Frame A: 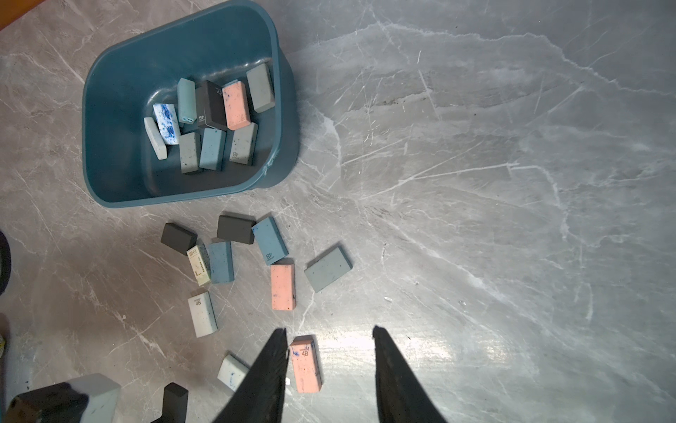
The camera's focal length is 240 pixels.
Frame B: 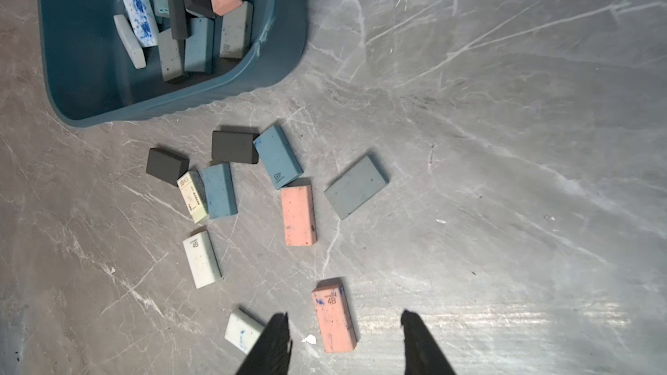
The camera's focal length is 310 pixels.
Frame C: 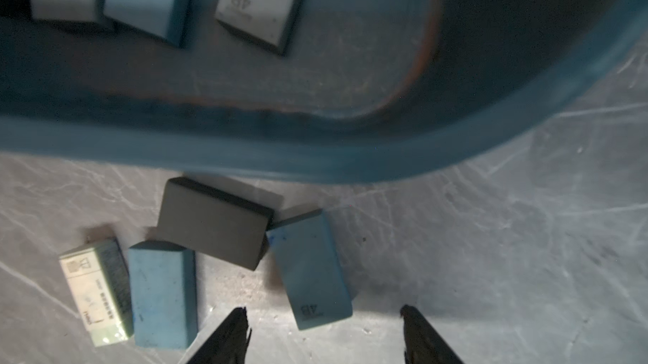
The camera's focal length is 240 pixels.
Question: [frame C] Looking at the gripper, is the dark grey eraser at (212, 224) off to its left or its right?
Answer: To bring the tool in line with the dark grey eraser at (212, 224), nudge it left.

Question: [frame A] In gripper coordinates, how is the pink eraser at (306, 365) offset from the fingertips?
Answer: The move that takes the tool tip to the pink eraser at (306, 365), in its own frame, is 26 millimeters left, 156 millimeters down and 87 millimeters forward.

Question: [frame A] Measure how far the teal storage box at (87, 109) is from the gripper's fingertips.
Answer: The teal storage box at (87, 109) lies roughly 356 millimeters from the fingertips.

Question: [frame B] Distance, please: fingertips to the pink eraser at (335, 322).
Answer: Distance from the fingertips to the pink eraser at (335, 322): 155 millimeters.

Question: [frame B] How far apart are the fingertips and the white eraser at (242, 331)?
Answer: From the fingertips, the distance to the white eraser at (242, 331) comes to 214 millimeters.

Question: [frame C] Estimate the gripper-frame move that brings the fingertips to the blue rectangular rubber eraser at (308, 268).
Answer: The move that takes the tool tip to the blue rectangular rubber eraser at (308, 268), in its own frame, is 7 millimeters left, 14 millimeters up and 12 millimeters forward.

